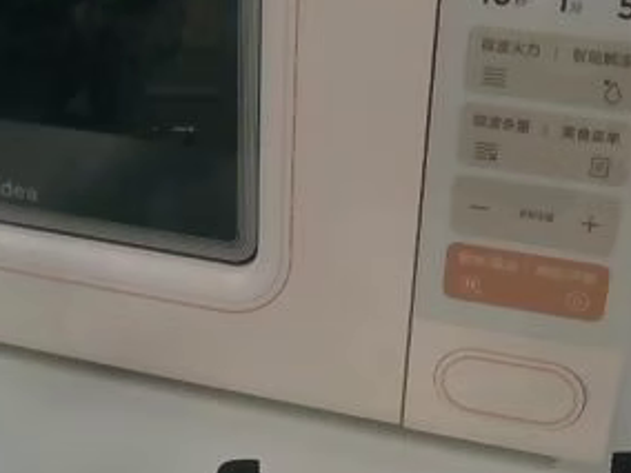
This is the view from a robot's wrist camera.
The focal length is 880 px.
the button depth from viewpoint (inches)	13
the button longest visible dimension (inches)	2
